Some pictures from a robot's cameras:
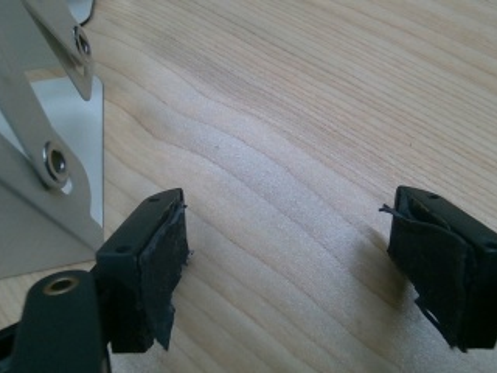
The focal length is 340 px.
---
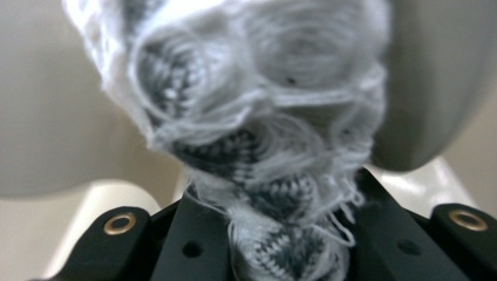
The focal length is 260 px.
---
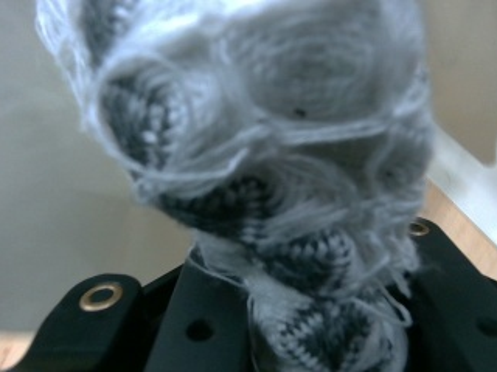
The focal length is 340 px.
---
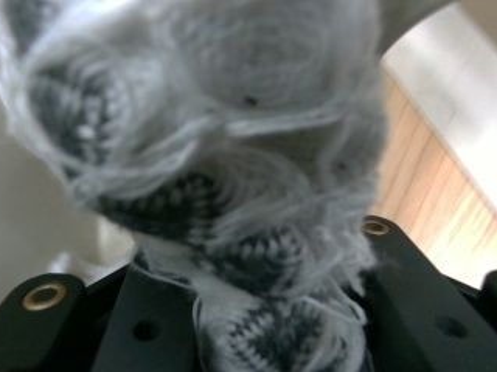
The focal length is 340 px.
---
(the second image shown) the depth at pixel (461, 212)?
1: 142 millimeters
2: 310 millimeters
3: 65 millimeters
3
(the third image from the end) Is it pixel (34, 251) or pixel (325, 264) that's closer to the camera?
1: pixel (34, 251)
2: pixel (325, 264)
2
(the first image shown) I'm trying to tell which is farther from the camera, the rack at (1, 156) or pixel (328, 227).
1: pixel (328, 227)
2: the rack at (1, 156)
1
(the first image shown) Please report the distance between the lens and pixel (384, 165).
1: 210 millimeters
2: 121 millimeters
2
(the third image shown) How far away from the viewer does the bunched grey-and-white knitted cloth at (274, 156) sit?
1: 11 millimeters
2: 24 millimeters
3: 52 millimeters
3
